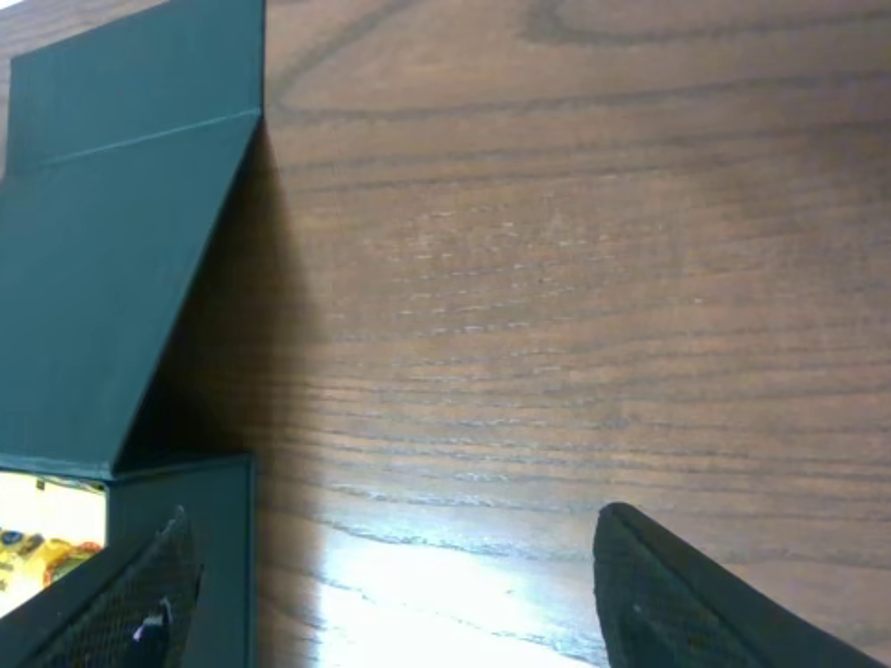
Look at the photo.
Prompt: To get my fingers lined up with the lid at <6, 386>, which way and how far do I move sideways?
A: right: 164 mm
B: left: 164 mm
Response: B: left: 164 mm

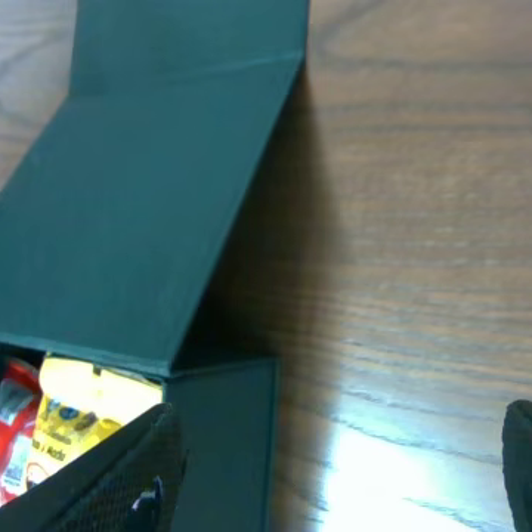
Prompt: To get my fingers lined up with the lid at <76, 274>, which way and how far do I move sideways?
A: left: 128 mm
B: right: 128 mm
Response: A: left: 128 mm

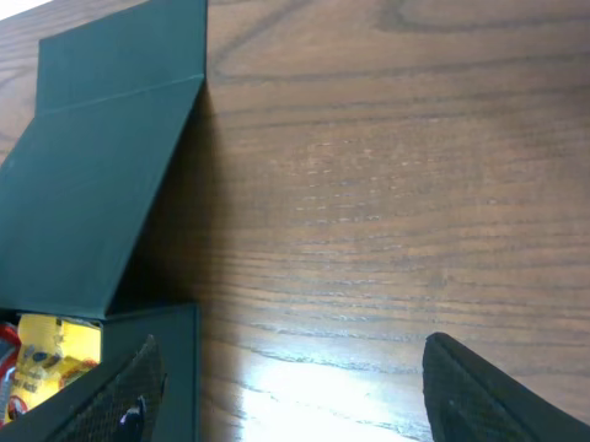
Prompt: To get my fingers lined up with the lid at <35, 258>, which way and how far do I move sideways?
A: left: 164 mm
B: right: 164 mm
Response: A: left: 164 mm

